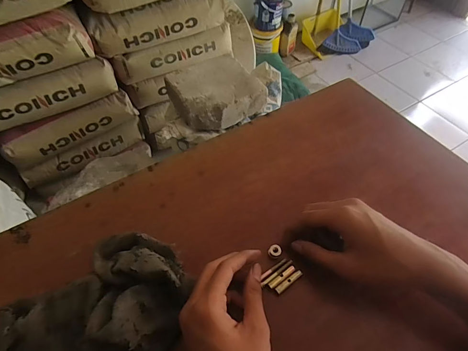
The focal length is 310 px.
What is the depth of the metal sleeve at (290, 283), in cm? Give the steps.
Endpoints: (276, 292), (301, 271)
Actual size ~ 3.6 cm
Size in the image = sqrt((301 - 276)**2 + (292 - 271)**2) = 33 px
Depth = focal length * actual size / size in the image = 310 * 3.6 / 33 = 33.8 cm
